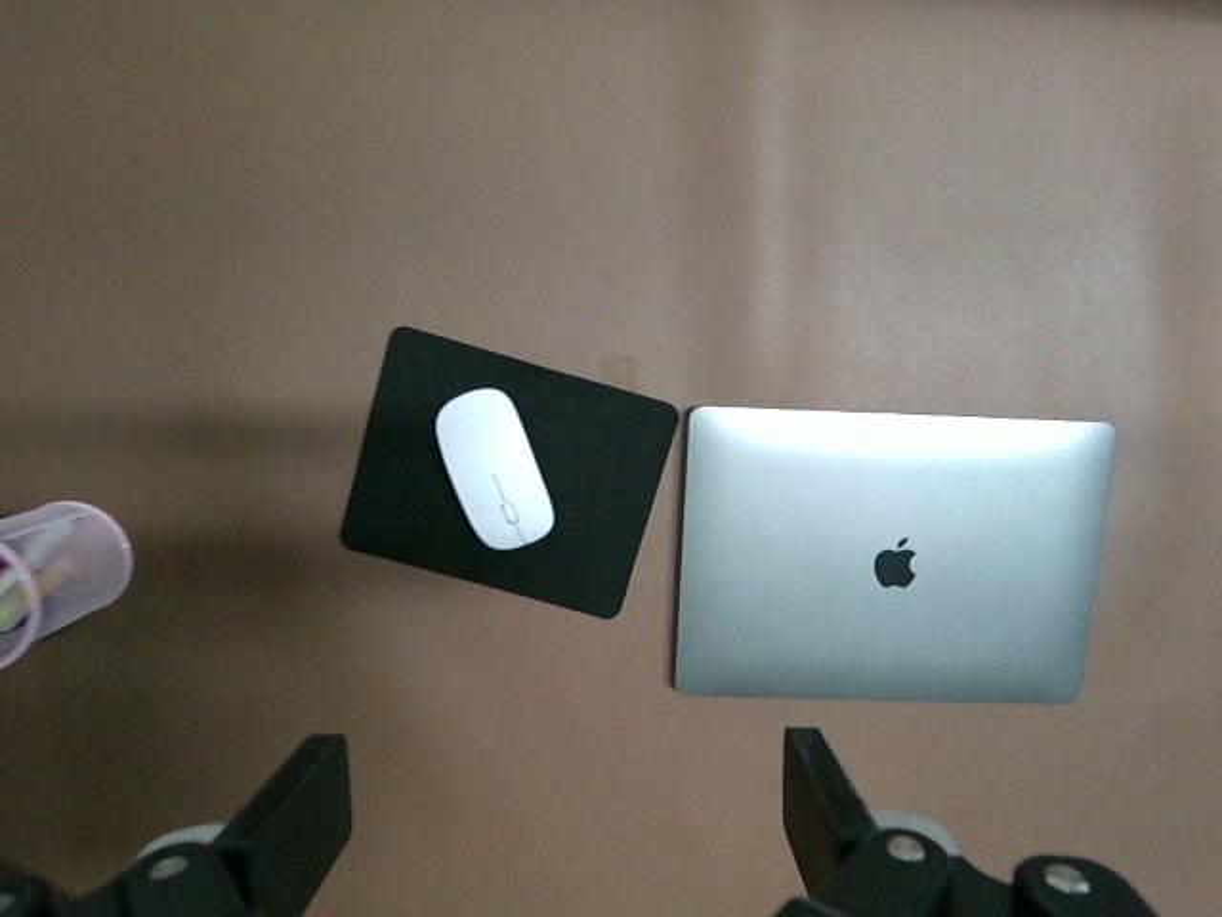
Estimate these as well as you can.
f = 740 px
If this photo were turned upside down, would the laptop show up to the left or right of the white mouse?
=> left
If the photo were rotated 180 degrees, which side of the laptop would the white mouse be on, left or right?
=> right
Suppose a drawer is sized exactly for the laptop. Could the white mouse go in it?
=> yes
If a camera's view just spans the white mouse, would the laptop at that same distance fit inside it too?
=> no
